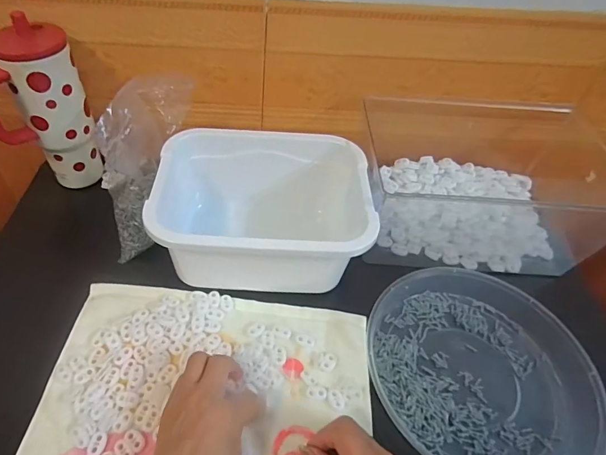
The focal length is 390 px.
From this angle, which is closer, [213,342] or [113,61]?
[213,342]

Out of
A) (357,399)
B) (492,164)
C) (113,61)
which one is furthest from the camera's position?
(492,164)

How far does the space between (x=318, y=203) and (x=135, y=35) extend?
13.22 inches

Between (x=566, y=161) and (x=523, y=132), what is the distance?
81mm

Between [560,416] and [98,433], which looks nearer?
[98,433]

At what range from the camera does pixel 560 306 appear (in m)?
1.234

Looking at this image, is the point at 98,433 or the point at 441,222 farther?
the point at 441,222

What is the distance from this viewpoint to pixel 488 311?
519mm

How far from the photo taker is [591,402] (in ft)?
1.433

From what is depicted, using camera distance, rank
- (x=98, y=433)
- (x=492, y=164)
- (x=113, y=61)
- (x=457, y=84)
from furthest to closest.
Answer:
(x=492, y=164), (x=457, y=84), (x=113, y=61), (x=98, y=433)

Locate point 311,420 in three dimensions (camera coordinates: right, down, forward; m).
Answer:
(0.007, 0.194, 0.399)

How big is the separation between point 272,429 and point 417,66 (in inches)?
19.00

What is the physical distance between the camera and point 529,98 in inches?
23.61

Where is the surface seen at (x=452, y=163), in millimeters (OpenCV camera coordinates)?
(226, -99, 636)

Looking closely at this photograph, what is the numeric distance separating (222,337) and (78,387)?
0.513 ft

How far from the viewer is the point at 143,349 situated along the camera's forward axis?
42.0 cm

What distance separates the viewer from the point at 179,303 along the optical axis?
463 millimetres

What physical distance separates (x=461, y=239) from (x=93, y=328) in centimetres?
49.5

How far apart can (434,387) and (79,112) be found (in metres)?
0.553

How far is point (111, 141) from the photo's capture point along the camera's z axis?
435 mm

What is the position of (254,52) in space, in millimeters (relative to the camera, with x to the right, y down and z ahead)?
(-67, -235, 523)

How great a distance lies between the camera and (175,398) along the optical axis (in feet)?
1.143

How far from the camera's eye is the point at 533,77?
0.575 metres
